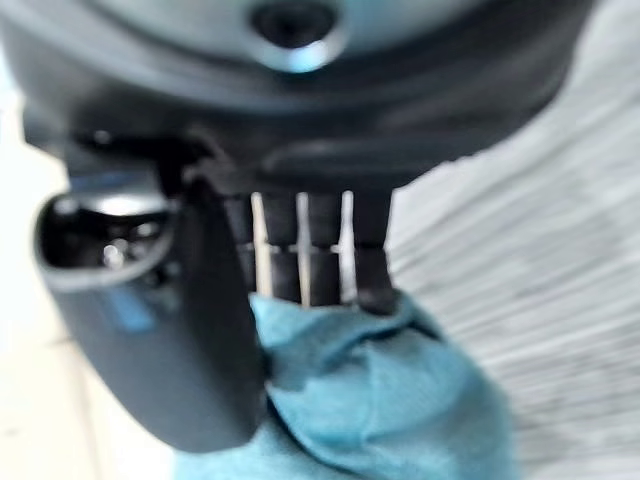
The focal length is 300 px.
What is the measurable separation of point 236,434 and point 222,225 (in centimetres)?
5.3

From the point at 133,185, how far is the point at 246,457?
3.15 inches

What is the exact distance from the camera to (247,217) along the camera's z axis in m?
0.12

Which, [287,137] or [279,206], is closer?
[287,137]

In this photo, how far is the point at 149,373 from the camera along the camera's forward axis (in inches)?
2.26

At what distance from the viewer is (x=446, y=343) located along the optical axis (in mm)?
104

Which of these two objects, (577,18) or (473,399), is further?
(473,399)

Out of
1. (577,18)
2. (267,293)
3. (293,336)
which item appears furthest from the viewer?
(267,293)

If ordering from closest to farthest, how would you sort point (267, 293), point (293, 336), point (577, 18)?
point (577, 18) → point (293, 336) → point (267, 293)

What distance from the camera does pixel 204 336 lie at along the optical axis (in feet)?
0.19

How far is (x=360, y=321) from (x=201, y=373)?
53 mm

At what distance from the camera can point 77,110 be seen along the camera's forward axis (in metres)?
0.05

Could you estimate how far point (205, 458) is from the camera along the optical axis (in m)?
0.08

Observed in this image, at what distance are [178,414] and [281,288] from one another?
0.07 meters

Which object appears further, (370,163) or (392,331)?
(392,331)

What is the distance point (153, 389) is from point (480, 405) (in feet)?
0.32

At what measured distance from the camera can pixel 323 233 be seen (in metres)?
0.13

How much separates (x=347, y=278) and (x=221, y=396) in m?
0.10

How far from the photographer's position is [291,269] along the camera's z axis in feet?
0.45

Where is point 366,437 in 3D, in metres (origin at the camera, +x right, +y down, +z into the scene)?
(0.014, 0.054, 0.088)

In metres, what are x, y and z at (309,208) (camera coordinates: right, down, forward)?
(-0.004, -0.018, 0.126)

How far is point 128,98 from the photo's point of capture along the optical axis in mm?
44

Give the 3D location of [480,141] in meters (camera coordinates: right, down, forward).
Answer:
(0.031, -0.021, 0.058)
